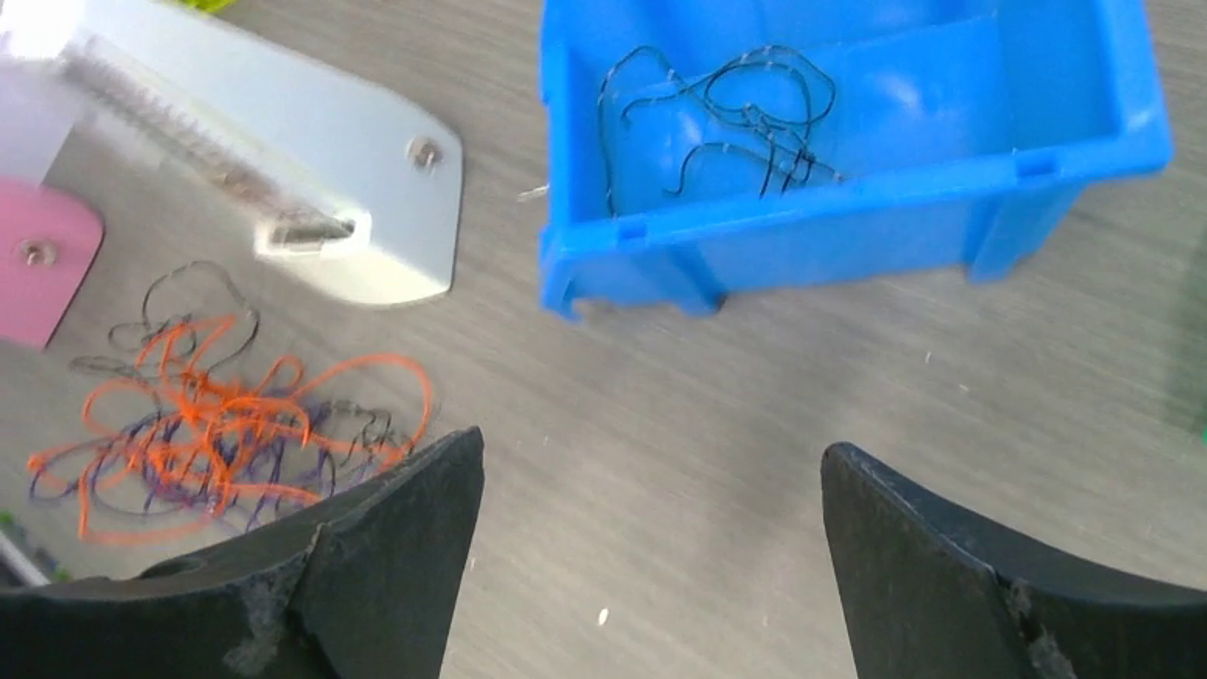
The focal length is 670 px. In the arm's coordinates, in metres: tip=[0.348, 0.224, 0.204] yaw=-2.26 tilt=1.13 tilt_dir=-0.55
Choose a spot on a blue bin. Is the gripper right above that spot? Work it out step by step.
Blue bin: at (994, 104)
Going straight down, the gripper lands at: (772, 494)
Offset right in the picture ≈ 0.116 m
Offset up in the picture ≈ 0.183 m
Picture right, in the arm's axes = (cos(yaw), sin(yaw)) = (cos(-2.26), sin(-2.26)) = (-0.636, -0.772)
Picture up, in the arm's axes = (-sin(yaw), cos(yaw)) = (0.772, -0.636)
Move = offset right * picture right + offset up * picture up = 0.116 * (-0.636, -0.772) + 0.183 * (0.772, -0.636) = (0.068, -0.206) m
Target = tip + move = (0.348, 0.224) + (0.068, -0.206) = (0.416, 0.018) m
Distance to move = sqrt(0.068^2 + (-0.206)^2) = 0.217 m
Lined up (within 0.02 m)? 0.217 >= 0.02, so no
